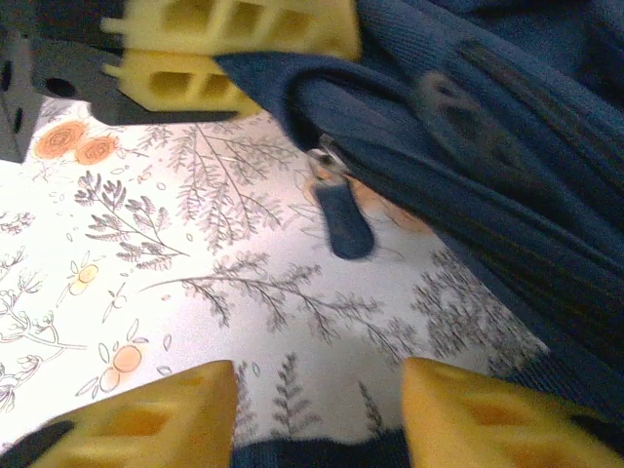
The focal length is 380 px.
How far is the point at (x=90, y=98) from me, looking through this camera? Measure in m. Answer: 0.083 meters
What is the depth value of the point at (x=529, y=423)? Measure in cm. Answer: 6.5 centimeters
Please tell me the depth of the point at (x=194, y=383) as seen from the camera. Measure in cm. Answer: 7.9 centimeters
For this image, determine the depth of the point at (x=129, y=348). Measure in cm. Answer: 16.4 centimeters
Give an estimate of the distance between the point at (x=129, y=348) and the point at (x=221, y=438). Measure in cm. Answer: 10.1 centimeters
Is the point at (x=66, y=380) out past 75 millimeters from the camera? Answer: Yes
